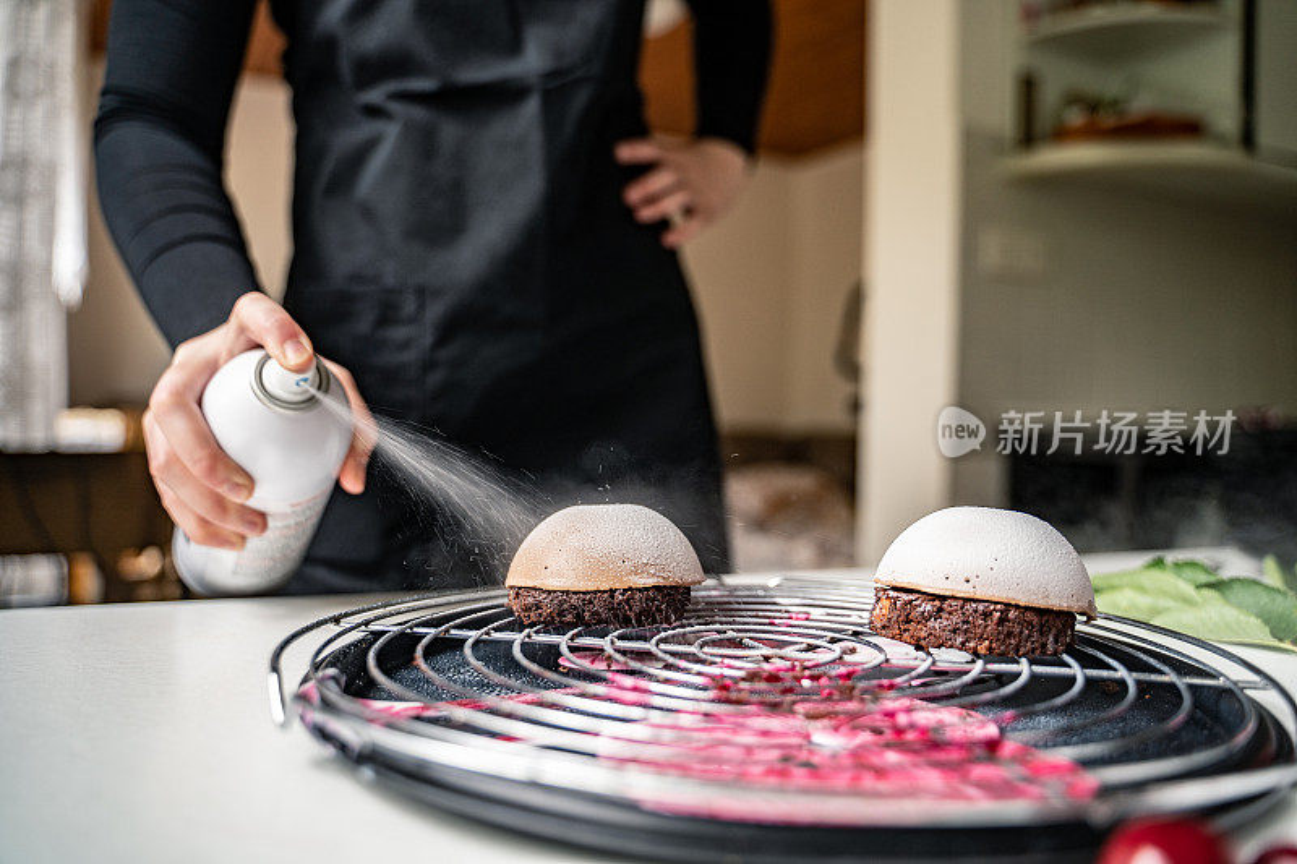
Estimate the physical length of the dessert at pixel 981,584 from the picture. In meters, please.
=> 0.080 m end to end.
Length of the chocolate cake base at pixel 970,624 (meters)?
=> It's 0.072 m long.
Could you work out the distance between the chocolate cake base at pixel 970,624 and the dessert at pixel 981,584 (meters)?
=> 0.016 m or so.
